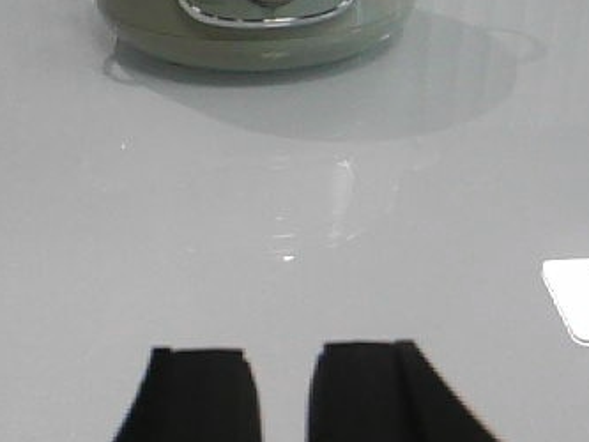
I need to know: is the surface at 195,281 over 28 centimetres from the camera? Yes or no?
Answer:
Yes
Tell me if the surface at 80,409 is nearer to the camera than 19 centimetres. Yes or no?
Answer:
No
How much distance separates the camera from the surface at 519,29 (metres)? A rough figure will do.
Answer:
0.69 metres
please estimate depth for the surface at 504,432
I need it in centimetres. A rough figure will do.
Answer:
34 centimetres
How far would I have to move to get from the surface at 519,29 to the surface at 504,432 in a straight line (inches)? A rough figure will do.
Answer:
17 inches
